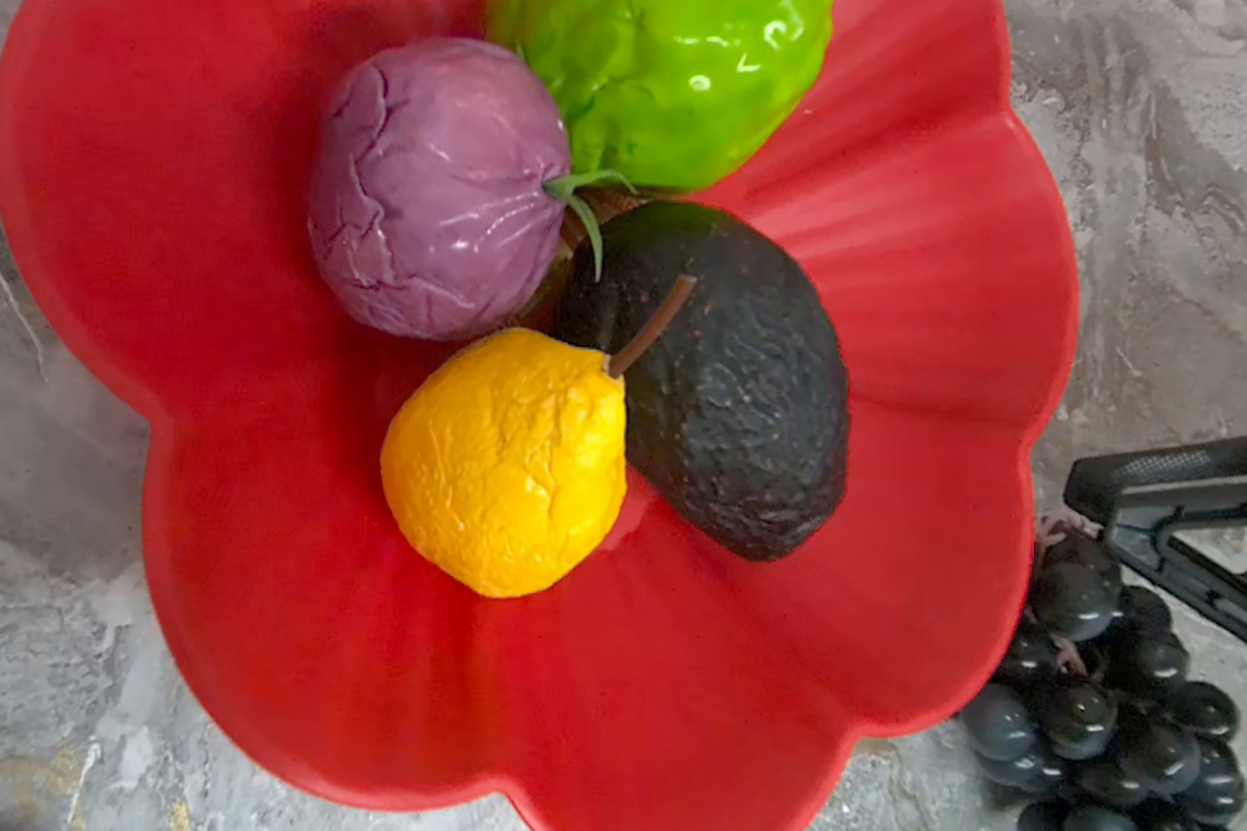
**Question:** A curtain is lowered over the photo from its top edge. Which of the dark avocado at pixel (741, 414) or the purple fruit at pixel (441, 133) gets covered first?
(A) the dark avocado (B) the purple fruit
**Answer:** B

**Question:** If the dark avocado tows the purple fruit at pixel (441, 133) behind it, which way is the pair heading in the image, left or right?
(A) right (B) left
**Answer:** A

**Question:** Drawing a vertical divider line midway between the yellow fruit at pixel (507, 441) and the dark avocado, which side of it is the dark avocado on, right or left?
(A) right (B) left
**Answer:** A

